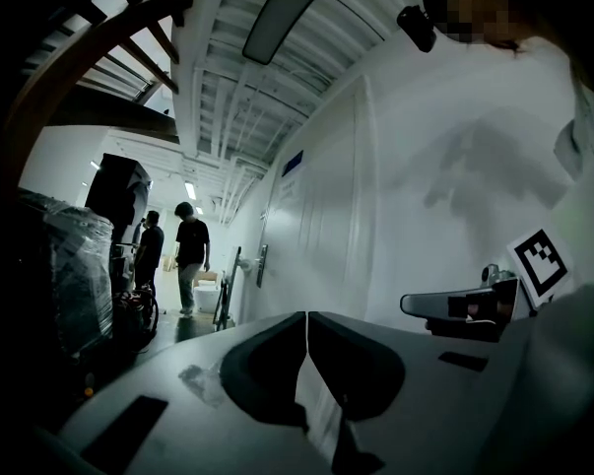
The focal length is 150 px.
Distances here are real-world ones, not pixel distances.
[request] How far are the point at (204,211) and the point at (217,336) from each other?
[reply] Looks like 6.072 m.
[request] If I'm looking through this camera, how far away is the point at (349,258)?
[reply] Approximately 0.462 m.
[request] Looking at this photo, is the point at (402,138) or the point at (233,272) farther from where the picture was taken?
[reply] That would be the point at (233,272).
